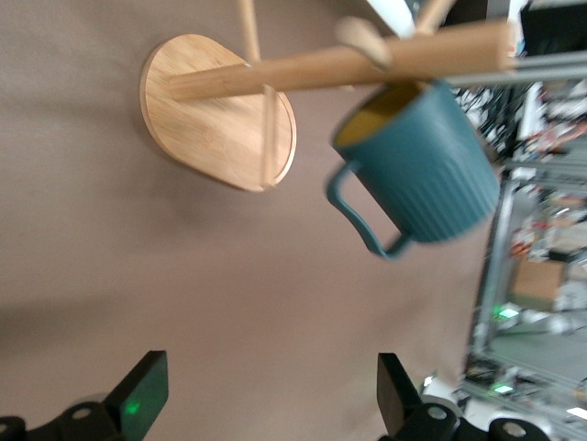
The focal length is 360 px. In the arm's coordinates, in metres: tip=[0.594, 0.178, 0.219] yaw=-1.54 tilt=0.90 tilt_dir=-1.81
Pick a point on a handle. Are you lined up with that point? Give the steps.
Handle: at (396, 248)
Going straight down, the gripper lands at: (79, 251)
Gap right in the picture ≈ 0.126 m
Gap up in the picture ≈ 0.016 m
Picture right, in the arm's axes = (cos(yaw), sin(yaw)) = (cos(-1.54), sin(-1.54)) = (0.031, -1.000)
Picture up, in the arm's axes = (-sin(yaw), cos(yaw)) = (1.000, 0.031)
Move = gap right · picture right + gap up · picture up = 0.126 · (0.031, -1.000) + 0.016 · (1.000, 0.031) = (0.020, -0.126) m
New position = tip + move = (0.594, 0.178) + (0.020, -0.126) = (0.614, 0.052) m
Distance to move = √(0.020² + (-0.126)²) = 0.128 m
Lined up (within 0.02 m)? 0.128 ≥ 0.02, so no
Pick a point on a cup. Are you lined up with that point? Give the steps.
Cup: at (410, 146)
Going straight down, the gripper lands at: (79, 251)
Gap right in the picture ≈ 0.100 m
Gap up in the picture ≈ 0.089 m
Picture right, in the arm's axes = (cos(yaw), sin(yaw)) = (cos(-1.54), sin(-1.54)) = (0.031, -1.000)
Picture up, in the arm's axes = (-sin(yaw), cos(yaw)) = (1.000, 0.031)
Move = gap right · picture right + gap up · picture up = 0.100 · (0.031, -1.000) + 0.089 · (1.000, 0.031) = (0.092, -0.097) m
New position = tip + move = (0.594, 0.178) + (0.092, -0.097) = (0.686, 0.081) m
Distance to move = √(0.092² + (-0.097)²) = 0.134 m
Lined up (within 0.02 m)? 0.134 ≥ 0.02, so no
